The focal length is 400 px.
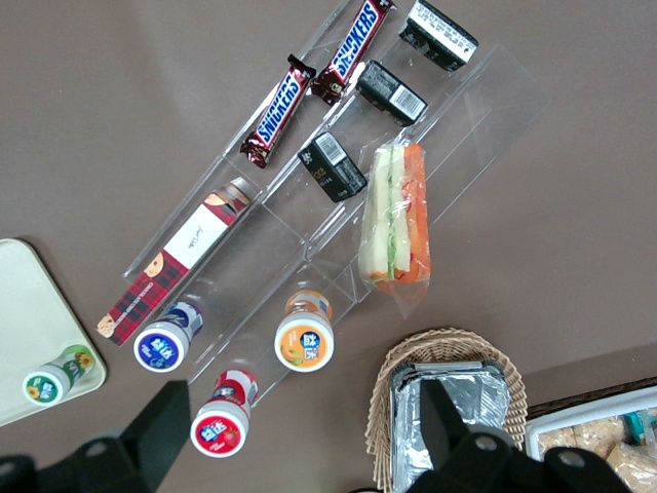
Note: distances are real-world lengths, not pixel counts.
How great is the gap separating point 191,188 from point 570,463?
0.553 meters

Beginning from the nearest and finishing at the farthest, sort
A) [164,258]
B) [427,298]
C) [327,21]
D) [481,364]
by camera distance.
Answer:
[164,258] → [327,21] → [481,364] → [427,298]

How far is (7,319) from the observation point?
0.610m

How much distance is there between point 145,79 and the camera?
52.7 centimetres

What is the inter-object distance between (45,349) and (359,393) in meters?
0.505

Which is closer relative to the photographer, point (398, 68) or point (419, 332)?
point (398, 68)

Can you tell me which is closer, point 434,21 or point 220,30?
point 434,21

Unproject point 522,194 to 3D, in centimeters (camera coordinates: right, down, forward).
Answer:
(26.8, -7.5, 55.9)

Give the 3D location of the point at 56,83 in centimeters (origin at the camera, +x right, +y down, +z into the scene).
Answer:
(-37.3, -22.1, 53.0)

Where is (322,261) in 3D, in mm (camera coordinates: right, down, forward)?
(-15, 21, 584)

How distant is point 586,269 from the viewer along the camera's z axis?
58.3 centimetres

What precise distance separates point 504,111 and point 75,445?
858mm

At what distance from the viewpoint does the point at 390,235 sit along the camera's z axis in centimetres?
33.8

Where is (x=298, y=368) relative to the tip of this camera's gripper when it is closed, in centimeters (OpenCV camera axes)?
(-2.3, 6.0, 21.4)

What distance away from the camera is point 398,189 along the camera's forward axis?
36.4 centimetres

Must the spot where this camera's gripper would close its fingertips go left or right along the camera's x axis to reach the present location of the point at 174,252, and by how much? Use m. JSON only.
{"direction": "left", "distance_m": 0.179}

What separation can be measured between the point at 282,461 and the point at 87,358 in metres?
0.358

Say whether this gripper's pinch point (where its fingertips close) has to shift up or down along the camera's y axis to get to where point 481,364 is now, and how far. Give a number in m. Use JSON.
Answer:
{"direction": "down", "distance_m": 0.109}

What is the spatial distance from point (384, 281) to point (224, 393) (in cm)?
21.9

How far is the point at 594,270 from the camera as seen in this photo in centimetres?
58.4

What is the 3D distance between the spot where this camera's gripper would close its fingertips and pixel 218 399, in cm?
29.1

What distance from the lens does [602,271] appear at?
1.916 feet

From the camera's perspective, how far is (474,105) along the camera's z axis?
53.0 centimetres

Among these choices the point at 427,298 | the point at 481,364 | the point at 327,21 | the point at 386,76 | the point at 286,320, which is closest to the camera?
the point at 286,320

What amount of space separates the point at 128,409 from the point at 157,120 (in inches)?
18.31

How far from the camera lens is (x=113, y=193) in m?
0.564
